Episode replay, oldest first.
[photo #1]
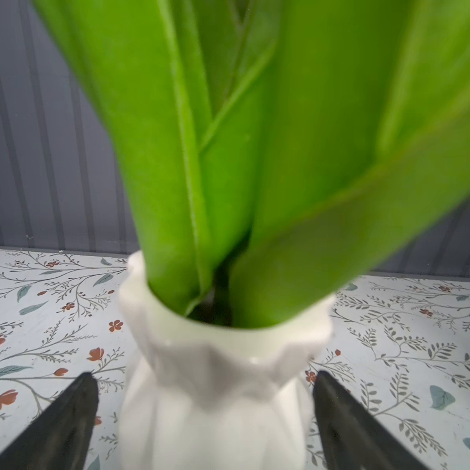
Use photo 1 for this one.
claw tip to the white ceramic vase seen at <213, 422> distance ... 1.6 in
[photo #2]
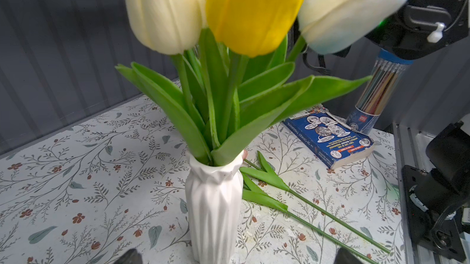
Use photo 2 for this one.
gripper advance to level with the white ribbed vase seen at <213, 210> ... 3.1 in
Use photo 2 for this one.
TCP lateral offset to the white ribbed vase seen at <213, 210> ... Left: 0.8 in
